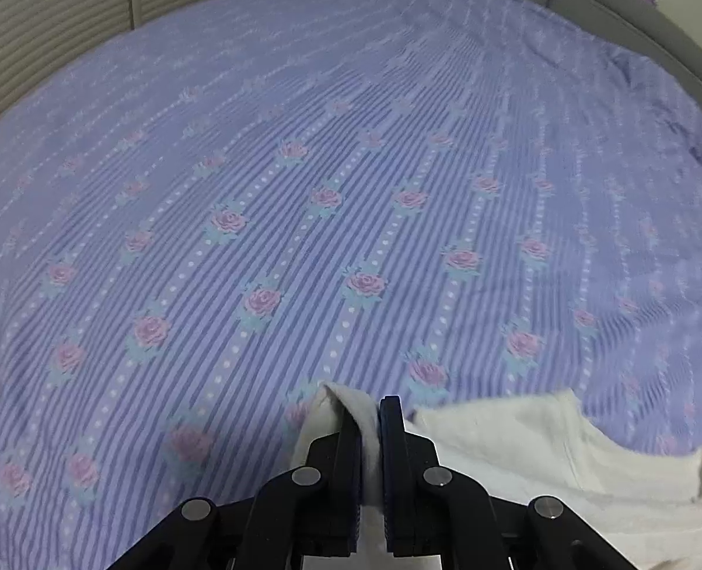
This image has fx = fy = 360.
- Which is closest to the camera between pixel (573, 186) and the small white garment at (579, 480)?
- The small white garment at (579, 480).
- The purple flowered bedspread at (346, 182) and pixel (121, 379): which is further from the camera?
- The purple flowered bedspread at (346, 182).
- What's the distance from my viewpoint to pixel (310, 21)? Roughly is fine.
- 498 mm.
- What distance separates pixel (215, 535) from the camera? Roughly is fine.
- 55 mm.
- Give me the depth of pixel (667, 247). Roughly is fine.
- 296 mm.
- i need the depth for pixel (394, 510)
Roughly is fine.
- 63 mm.
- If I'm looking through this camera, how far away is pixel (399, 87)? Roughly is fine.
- 366 mm.
